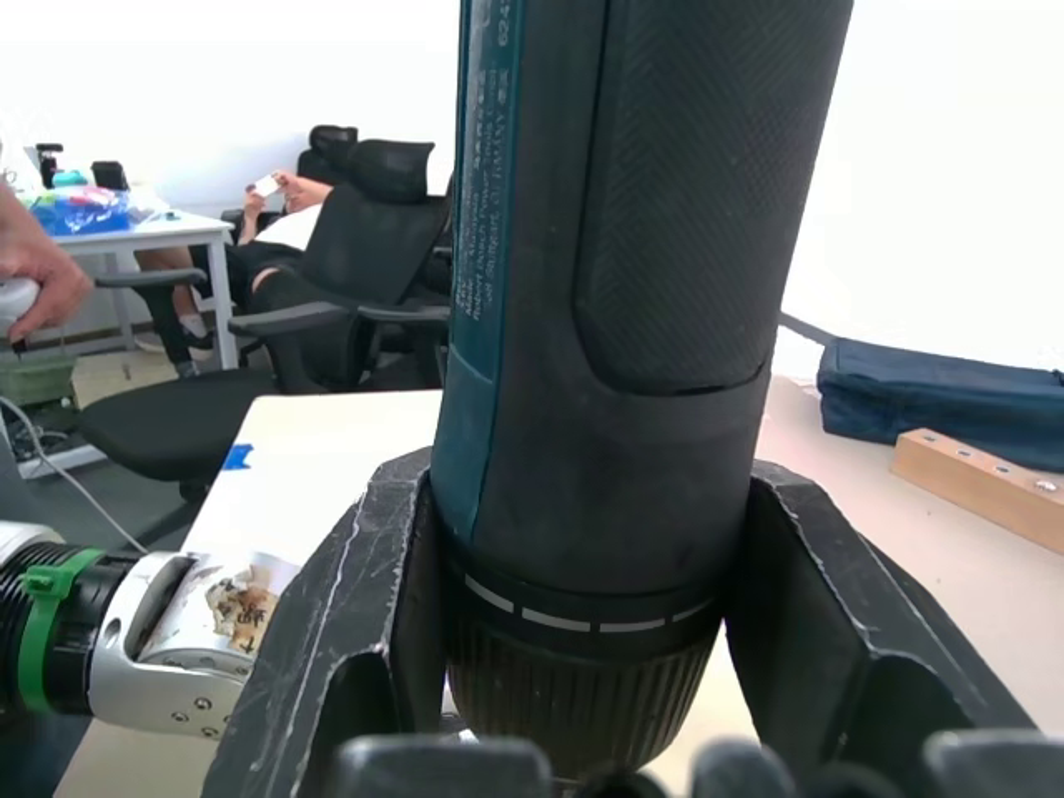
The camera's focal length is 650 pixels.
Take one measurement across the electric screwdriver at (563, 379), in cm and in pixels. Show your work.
True size ≈ 3.4 cm
Edge pixels: (447, 371), (766, 393)
Size in the image = sqrt((766 - 447)^2 + (393 - 371)^2) = 320 px
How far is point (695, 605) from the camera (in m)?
0.073
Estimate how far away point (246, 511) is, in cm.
43.2
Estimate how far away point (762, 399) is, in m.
0.070
